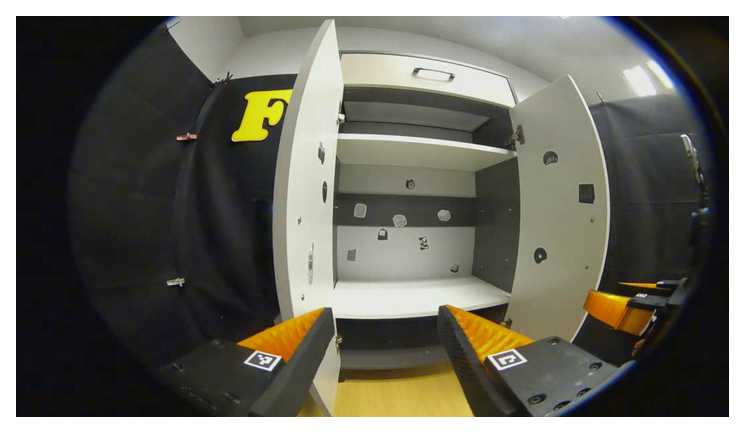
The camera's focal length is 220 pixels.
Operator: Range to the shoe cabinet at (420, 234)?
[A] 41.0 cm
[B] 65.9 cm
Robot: B
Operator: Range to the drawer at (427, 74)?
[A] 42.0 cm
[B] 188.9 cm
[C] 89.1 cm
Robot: A
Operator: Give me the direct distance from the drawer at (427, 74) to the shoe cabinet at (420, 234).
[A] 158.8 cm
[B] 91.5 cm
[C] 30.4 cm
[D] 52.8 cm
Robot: D
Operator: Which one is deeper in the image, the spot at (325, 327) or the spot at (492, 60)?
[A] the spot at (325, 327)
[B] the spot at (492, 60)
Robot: B
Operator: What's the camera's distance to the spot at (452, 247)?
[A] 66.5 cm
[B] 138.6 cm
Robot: A
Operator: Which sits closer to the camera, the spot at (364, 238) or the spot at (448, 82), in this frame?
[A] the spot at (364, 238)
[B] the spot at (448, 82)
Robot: B
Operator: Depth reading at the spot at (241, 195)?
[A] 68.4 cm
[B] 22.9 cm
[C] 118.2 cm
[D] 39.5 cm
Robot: A
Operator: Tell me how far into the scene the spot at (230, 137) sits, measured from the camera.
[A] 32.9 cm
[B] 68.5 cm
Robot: B
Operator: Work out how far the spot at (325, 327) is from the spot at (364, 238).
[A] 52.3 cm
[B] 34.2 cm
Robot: A
